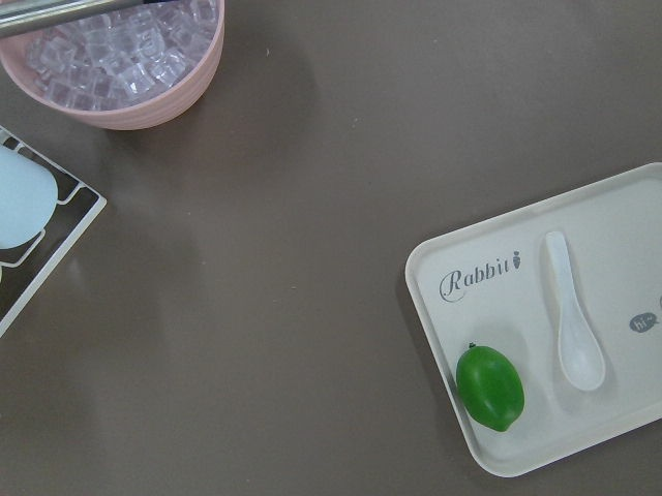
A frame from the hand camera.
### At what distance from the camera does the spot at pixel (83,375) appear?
17.1 inches

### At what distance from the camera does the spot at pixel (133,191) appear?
18.7 inches

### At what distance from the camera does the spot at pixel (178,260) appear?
18.1 inches

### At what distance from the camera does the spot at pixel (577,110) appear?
19.8 inches

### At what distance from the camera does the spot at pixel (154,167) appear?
18.9 inches

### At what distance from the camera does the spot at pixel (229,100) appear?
19.6 inches

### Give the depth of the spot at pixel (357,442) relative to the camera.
16.8 inches

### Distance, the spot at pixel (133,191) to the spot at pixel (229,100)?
5.3 inches

